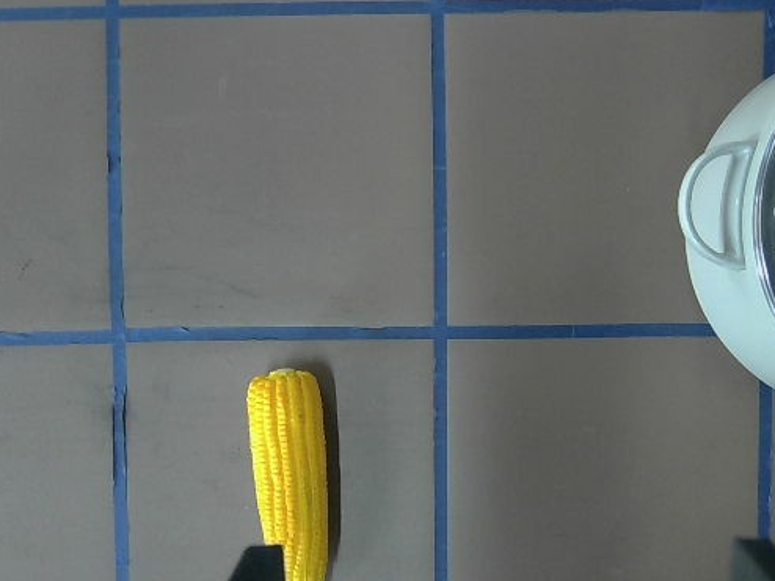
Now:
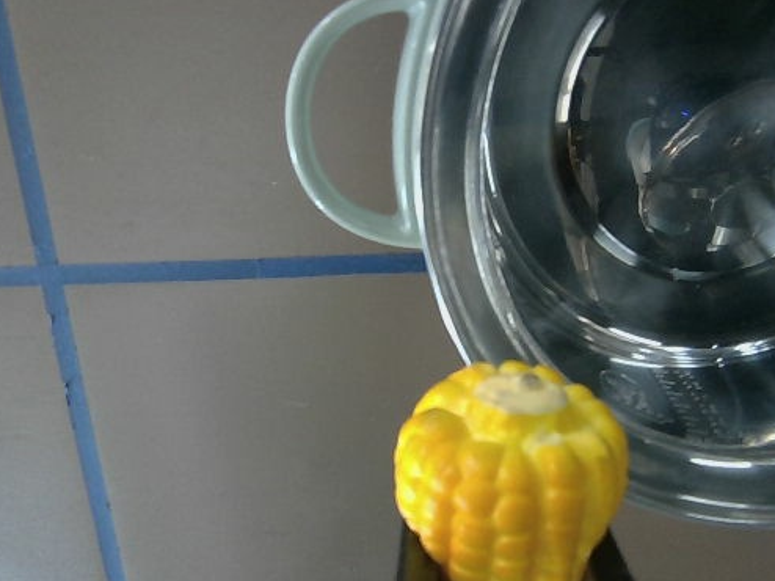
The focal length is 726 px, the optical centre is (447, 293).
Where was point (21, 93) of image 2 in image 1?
[446, 220]
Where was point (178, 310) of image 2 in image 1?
[517, 358]
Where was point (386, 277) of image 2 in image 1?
[654, 339]
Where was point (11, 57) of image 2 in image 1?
[445, 200]
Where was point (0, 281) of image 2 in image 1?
[408, 336]
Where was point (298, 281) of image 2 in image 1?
[597, 341]
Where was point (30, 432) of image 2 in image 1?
[403, 446]
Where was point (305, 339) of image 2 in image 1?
[598, 382]
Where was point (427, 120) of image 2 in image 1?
[761, 196]
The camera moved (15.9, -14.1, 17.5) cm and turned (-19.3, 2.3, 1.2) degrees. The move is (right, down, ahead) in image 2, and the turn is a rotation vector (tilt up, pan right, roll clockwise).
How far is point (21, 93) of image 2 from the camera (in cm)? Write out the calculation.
Match in image 1: (446, 220)
Lens distortion: small
With the camera's turn undone = (446, 220) rotated by (19.3, -2.3, -1.2) degrees = (411, -46)
Parallax in x = 411 - 21 = 390 px
Pixels from centre = 411 - 447 = -36 px
Depth = (focal length · move right - pixels from centre · move ahead) / parallax = (726 · 15.9 - (-36) · 17.5) / 390 = (11543.4 - (-630)) / 390 = 12173.4 / 390 = 31.2 cm
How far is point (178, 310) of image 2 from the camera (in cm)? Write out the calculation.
Match in image 1: (517, 358)
Lens distortion: small
With the camera's turn undone = (517, 358) rotated by (19.3, -2.3, -1.2) degrees = (488, 108)
Parallax in x = 488 - 178 = 310 px
Pixels from centre = 488 - 447 = 41 px
Depth = (focal length · move right - pixels from centre · move ahead) / parallax = (726 · 15.9 - 41 · 17.5) / 310 = (11543.4 - 717.5) / 310 = 10825.9 / 310 = 34.9 cm
